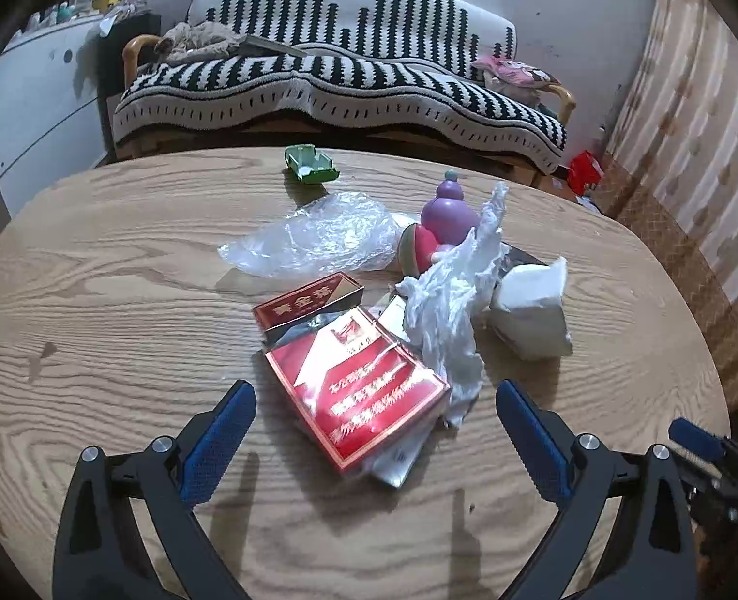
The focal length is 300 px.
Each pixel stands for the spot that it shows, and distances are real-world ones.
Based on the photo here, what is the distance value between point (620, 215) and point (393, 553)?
2.37m

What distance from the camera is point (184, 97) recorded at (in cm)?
58.0

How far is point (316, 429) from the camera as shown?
0.10 m

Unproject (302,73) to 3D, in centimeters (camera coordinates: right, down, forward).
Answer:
(-18.8, -63.1, 63.9)

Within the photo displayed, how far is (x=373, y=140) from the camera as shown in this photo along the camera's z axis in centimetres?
81.6

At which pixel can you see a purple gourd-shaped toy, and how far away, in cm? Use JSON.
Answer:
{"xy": [449, 211], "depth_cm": 17.9}

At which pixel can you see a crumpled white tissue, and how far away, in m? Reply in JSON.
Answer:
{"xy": [449, 294], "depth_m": 0.138}

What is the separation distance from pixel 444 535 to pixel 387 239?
17.5cm

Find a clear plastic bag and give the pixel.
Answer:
(319, 236)

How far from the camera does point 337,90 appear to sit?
2.220 ft

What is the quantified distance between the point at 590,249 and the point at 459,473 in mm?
350

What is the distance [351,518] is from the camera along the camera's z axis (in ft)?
0.37

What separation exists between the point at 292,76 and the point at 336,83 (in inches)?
5.05

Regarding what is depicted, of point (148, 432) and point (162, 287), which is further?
point (162, 287)

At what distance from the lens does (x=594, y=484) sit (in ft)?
0.15

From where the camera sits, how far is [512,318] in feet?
0.52

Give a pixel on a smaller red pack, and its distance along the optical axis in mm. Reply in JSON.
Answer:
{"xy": [307, 306], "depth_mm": 143}

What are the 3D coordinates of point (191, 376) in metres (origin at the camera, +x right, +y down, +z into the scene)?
(-0.098, 0.042, 0.139)

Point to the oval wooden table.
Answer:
(106,284)

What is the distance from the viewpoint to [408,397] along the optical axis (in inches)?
4.42

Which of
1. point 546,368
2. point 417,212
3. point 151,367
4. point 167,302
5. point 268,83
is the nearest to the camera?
point 151,367

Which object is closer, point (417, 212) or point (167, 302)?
point (167, 302)

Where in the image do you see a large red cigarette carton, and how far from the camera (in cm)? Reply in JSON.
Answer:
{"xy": [357, 391], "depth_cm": 11.6}
